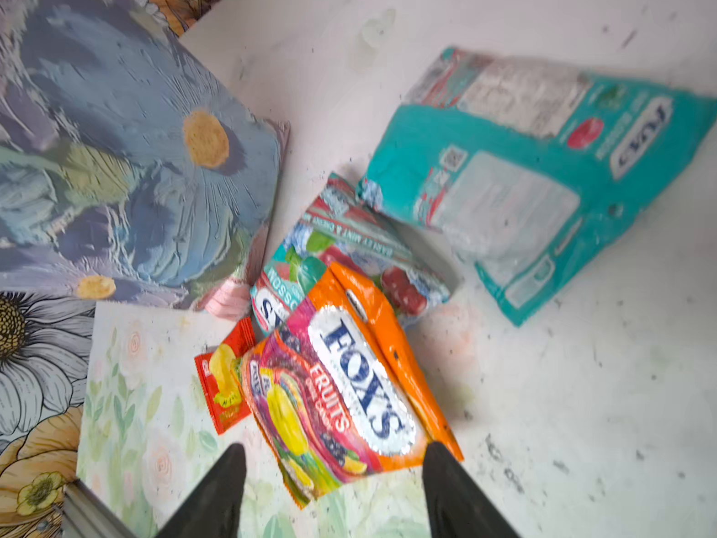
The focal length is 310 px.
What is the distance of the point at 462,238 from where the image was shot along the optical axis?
0.578 ft

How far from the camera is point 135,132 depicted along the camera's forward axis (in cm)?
17.8

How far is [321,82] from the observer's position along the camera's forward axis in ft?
1.01

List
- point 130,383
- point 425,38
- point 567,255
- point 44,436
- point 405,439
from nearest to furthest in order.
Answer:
1. point 567,255
2. point 405,439
3. point 425,38
4. point 130,383
5. point 44,436

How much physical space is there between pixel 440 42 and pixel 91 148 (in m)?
0.25

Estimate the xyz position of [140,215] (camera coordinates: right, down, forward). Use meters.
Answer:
(-0.142, -0.032, 0.189)

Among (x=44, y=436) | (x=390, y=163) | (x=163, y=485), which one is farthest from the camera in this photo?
(x=44, y=436)

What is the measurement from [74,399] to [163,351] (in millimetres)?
308

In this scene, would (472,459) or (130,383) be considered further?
(130,383)

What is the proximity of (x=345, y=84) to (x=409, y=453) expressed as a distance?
290 millimetres

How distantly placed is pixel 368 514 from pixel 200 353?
0.25 meters

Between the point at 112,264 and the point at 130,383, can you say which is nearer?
the point at 112,264

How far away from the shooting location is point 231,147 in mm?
238

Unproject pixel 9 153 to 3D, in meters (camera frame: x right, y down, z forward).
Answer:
(-0.162, -0.050, 0.132)

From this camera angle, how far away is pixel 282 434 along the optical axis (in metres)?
0.23

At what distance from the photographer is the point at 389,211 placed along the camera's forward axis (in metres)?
0.21

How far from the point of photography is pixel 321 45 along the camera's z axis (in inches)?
12.45

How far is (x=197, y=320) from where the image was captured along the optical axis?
14.27 inches

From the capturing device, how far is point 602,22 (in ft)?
0.65

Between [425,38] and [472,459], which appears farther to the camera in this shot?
[425,38]

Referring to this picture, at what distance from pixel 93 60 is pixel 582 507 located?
33.8 centimetres

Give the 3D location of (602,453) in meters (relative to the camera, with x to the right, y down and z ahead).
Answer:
(0.125, 0.089, 0.165)

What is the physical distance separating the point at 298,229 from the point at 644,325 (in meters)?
0.22
